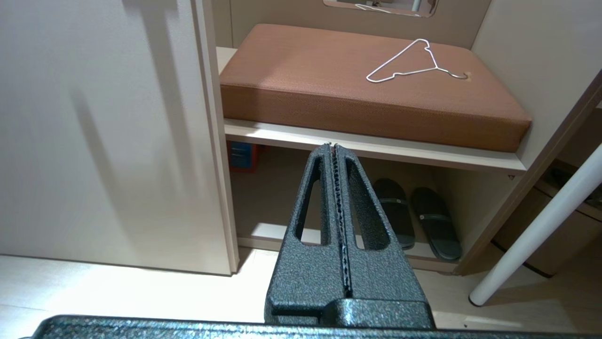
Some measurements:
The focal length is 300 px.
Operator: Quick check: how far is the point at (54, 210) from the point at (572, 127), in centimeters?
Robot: ~113 cm
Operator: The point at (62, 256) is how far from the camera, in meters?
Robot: ~0.87 m
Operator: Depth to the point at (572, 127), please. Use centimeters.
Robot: ~57 cm
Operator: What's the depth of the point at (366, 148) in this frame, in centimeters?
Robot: ~66 cm
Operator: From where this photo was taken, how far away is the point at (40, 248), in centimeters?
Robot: ~85 cm
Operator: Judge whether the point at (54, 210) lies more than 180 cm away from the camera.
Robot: nope
